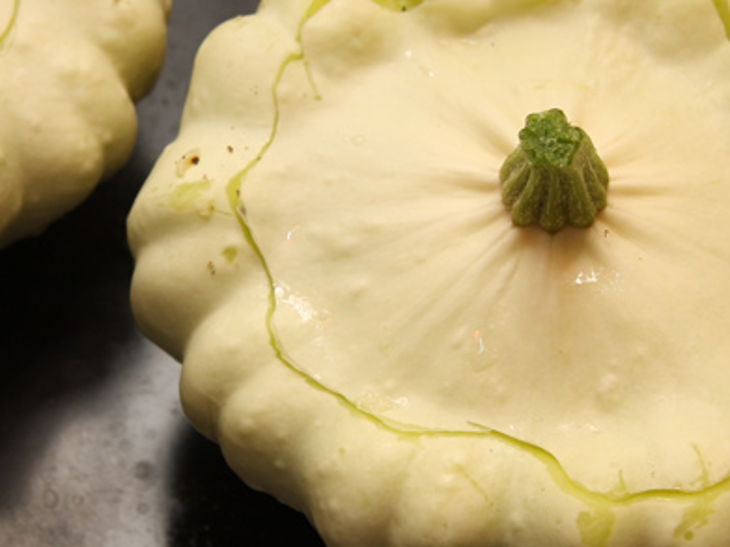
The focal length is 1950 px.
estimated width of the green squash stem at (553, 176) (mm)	20
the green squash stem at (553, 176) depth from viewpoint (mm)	361
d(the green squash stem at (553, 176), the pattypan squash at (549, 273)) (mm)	22
